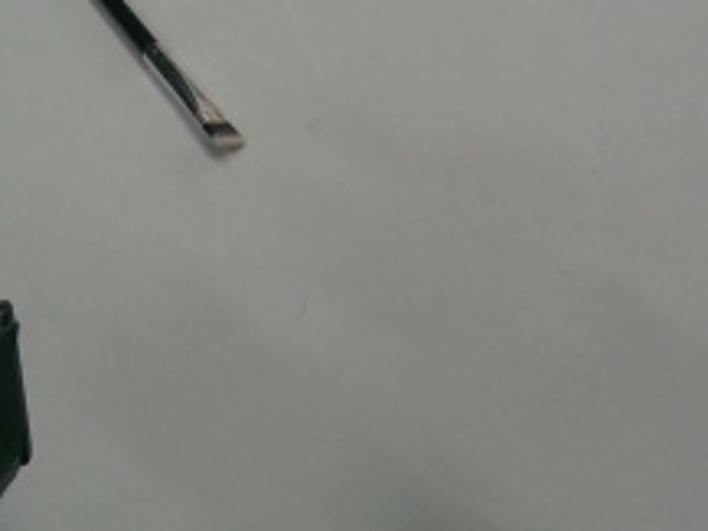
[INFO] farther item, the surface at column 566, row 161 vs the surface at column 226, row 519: The surface at column 566, row 161.
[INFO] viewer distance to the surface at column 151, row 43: 23.0cm.
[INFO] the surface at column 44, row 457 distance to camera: 16.0cm.
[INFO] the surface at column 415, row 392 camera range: 16.7cm.
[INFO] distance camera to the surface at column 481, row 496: 15.4cm.
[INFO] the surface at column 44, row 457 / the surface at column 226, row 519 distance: 4.7cm.
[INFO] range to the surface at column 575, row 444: 16.0cm.
